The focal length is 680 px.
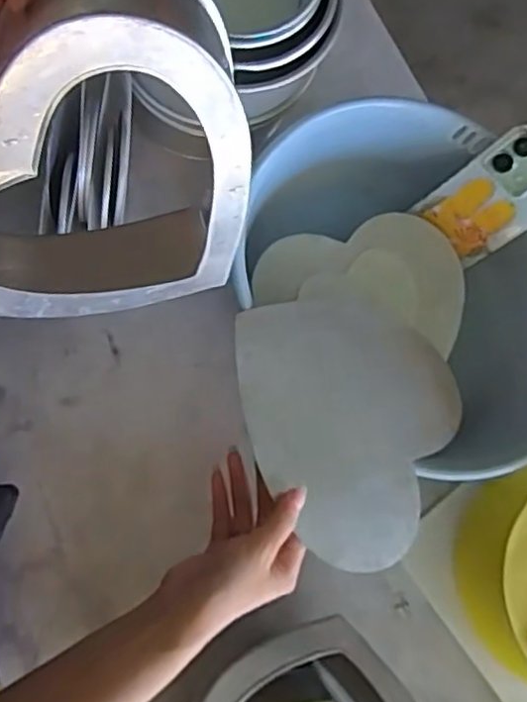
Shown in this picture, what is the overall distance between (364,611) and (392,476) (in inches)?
6.84

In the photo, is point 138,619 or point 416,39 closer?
point 138,619

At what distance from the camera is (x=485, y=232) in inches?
25.55

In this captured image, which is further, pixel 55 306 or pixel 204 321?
pixel 204 321

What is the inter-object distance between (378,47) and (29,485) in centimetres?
58.7

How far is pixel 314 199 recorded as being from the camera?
0.665 meters

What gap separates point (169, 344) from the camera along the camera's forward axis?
25.54 inches

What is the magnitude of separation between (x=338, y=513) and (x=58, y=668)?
8.16 inches

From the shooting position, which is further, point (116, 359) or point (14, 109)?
point (116, 359)

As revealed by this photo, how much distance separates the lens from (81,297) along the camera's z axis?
1.381 ft

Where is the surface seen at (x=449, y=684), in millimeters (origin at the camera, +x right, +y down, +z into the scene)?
(146, 267, 681)

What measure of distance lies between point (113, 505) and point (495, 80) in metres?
1.343

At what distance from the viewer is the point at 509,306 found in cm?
65.3

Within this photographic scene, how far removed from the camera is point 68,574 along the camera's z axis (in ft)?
2.031

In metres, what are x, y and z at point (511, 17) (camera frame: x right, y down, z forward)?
(0.565, -0.764, 1.523)

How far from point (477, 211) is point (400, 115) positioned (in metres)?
0.112

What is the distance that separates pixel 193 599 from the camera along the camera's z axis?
456 millimetres

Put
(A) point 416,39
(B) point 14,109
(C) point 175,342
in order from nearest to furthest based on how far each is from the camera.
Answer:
(B) point 14,109 < (C) point 175,342 < (A) point 416,39

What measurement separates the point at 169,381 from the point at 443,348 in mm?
242

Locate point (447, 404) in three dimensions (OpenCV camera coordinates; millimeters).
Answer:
(142, 35, 599)

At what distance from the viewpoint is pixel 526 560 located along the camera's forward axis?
2.007ft

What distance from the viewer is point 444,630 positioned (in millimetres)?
676

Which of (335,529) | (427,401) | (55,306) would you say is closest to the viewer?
(55,306)
